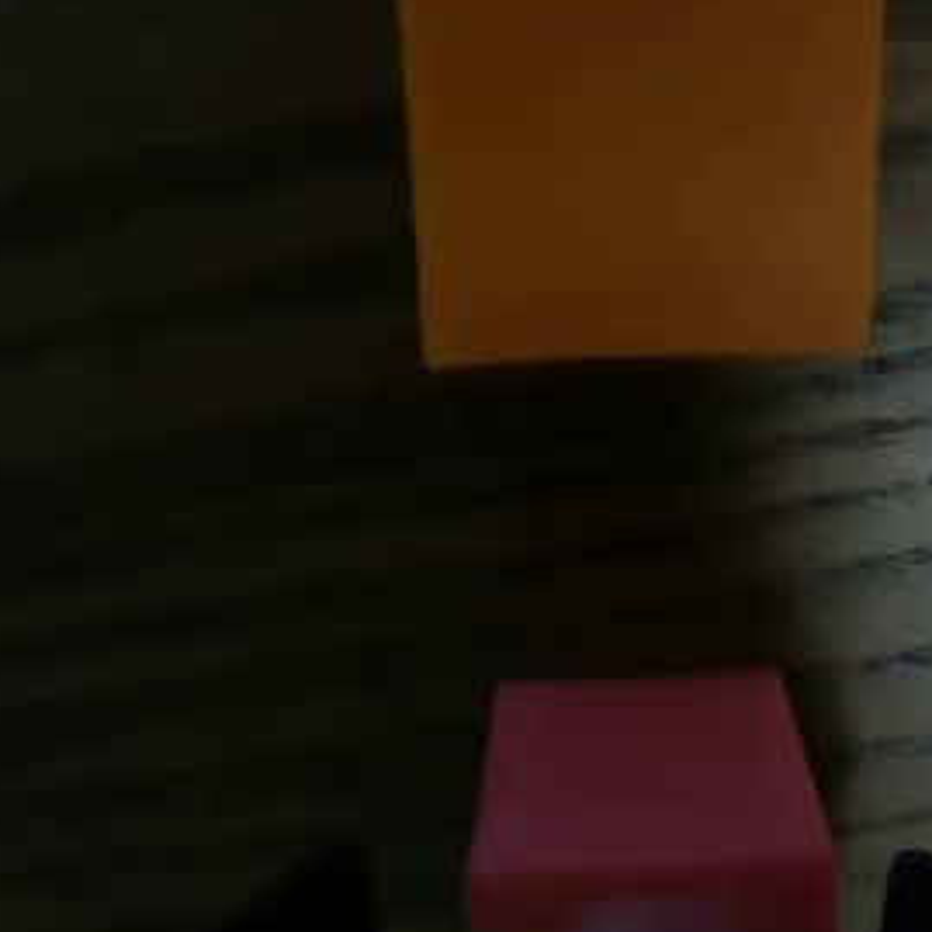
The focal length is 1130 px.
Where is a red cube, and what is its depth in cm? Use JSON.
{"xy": [649, 867], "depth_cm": 7.7}
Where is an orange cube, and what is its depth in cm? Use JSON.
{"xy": [642, 12], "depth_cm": 5.7}
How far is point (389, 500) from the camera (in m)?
0.094
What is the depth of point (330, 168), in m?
0.085
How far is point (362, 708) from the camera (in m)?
0.100
